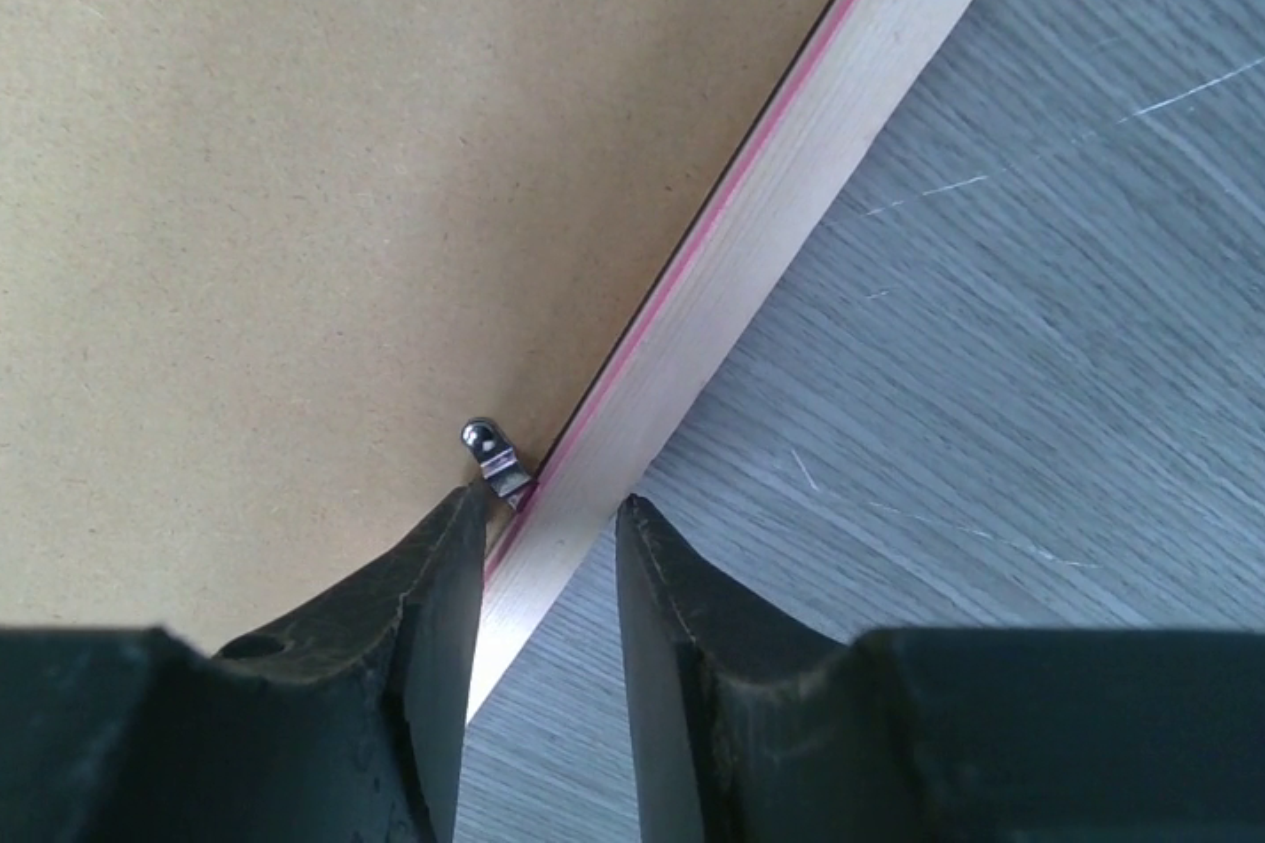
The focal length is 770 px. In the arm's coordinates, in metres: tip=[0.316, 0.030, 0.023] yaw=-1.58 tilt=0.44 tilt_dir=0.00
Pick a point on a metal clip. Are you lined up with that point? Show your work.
Metal clip: pixel (490, 449)
Where the gripper would land: (547, 506)
Error right in the image ≈ -0.011 m
Error up in the image ≈ 0.011 m
Image right, in the arm's axes = (cos(yaw), sin(yaw)) = (cos(-1.58), sin(-1.58)) = (-0.009, -1.000)
Image up, in the arm's axes = (-sin(yaw), cos(yaw)) = (1.000, -0.009)
Move = error right * image right + error up * image up = -0.011 * (-0.009, -1.000) + 0.011 * (1.000, -0.009) = (0.011, 0.011) m
Goal = tip + move = (0.316, 0.030) + (0.011, 0.011) = (0.327, 0.041) m
Distance to move = sqrt(0.011^2 + 0.011^2) = 0.016 m
Lined up (within 0.02 m)? 0.016 < 0.02, so yes
